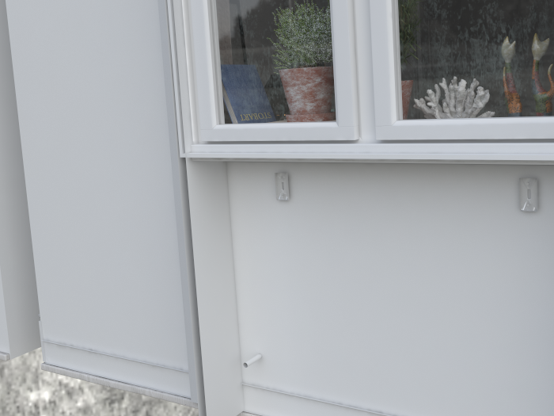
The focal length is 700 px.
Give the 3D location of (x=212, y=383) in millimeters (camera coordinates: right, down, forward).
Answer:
(-182, 497, 2030)

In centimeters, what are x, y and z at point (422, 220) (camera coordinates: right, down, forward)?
(36, 3, 173)

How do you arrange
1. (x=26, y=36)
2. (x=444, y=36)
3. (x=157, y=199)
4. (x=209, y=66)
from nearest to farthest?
(x=444, y=36)
(x=209, y=66)
(x=157, y=199)
(x=26, y=36)

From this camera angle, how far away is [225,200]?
2.04m

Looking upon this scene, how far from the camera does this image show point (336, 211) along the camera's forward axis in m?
1.86

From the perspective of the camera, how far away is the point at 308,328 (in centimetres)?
198

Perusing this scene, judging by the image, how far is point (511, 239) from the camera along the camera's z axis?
1.61 meters

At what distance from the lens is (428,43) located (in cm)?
152

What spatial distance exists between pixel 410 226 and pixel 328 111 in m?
0.35

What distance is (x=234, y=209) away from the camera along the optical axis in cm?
205

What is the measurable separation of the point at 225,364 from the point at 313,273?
1.30 feet

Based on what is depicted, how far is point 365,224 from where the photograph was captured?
182 cm

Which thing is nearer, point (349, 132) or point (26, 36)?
point (349, 132)

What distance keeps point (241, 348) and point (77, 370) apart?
2.51ft

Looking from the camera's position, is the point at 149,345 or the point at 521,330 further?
the point at 149,345

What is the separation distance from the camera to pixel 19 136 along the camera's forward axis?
2.76 m

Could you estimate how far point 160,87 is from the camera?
2.12 m

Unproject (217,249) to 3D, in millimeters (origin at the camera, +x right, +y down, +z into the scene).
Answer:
(-170, 119, 2018)

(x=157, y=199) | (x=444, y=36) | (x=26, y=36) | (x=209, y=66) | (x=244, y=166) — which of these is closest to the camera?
(x=444, y=36)

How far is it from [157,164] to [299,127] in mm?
640

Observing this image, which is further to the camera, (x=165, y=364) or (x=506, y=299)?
(x=165, y=364)

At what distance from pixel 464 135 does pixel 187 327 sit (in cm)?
112

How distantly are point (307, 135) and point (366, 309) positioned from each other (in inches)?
19.6
